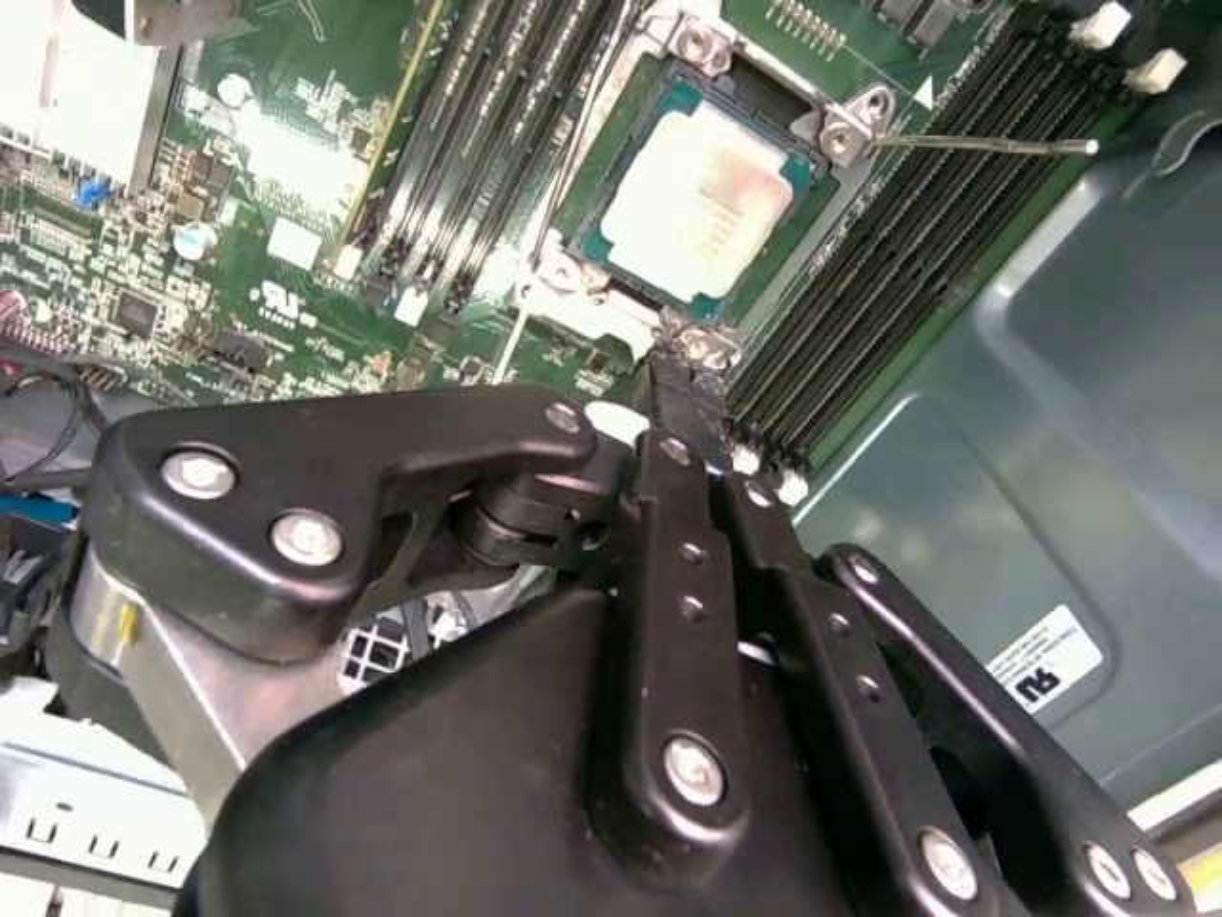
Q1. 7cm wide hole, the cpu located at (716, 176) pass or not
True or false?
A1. True.

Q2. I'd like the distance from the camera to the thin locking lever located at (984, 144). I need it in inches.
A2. 6.4in.

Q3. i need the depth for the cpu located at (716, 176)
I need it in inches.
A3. 8.0in.

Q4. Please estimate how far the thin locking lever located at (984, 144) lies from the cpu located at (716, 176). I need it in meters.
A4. 0.067m.

